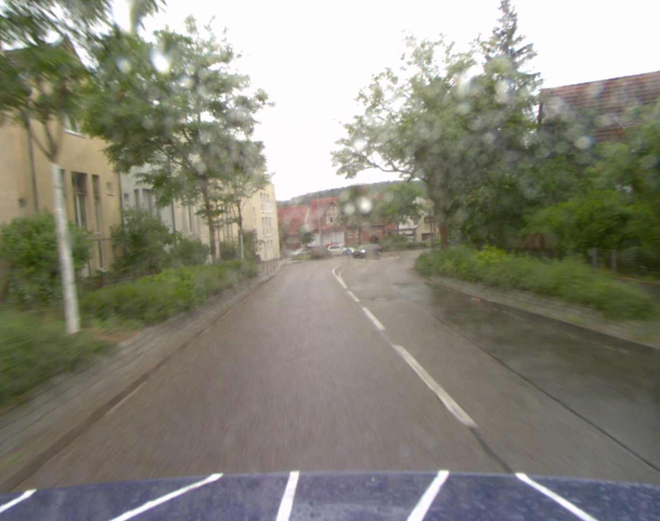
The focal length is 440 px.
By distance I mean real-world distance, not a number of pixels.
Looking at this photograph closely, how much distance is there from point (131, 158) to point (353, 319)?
30.1ft

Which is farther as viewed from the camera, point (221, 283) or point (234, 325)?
point (221, 283)

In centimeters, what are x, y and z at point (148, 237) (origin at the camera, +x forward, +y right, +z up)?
(1881, -804, 103)

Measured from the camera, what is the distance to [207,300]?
10558mm

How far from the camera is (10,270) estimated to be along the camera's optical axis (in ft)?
34.0

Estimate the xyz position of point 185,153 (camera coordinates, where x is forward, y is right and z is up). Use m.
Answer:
(16.37, -5.60, 4.11)

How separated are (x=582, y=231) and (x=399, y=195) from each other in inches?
1816

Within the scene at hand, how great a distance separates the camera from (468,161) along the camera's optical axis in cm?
2879

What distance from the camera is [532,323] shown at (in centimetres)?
945

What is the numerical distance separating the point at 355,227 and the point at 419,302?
57.4 meters

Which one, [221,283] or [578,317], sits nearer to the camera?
[578,317]

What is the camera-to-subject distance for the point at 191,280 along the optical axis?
9776 mm

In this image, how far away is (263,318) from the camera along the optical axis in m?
10.6

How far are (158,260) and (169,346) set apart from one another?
12.7 m

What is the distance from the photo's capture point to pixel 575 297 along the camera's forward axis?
8747 mm

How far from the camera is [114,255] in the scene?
18.5 metres

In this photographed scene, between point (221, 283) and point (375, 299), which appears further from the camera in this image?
point (375, 299)

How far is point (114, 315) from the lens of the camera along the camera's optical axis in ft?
22.7

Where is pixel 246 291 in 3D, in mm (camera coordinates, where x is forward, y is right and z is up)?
(16160, -3153, -1134)

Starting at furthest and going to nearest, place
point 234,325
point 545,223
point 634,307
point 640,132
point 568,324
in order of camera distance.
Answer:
point 545,223 → point 640,132 → point 234,325 → point 568,324 → point 634,307

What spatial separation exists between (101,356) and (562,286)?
28.0ft

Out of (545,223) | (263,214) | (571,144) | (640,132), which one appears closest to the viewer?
(640,132)

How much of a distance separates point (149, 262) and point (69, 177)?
463 cm
